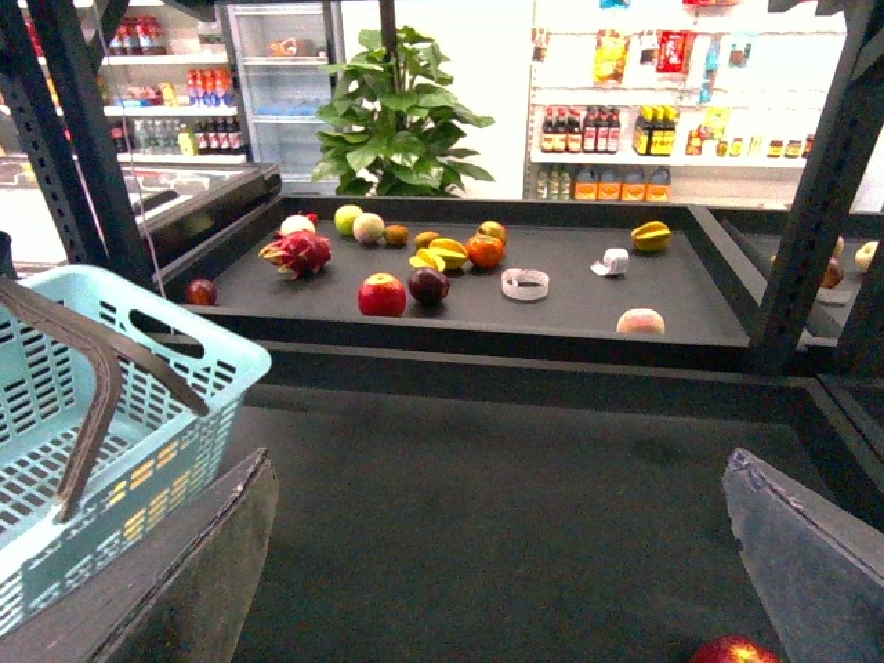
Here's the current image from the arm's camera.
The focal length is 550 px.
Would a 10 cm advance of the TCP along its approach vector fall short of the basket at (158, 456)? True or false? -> true
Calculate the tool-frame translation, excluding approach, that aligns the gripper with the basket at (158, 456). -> left by 0.241 m and down by 0.238 m
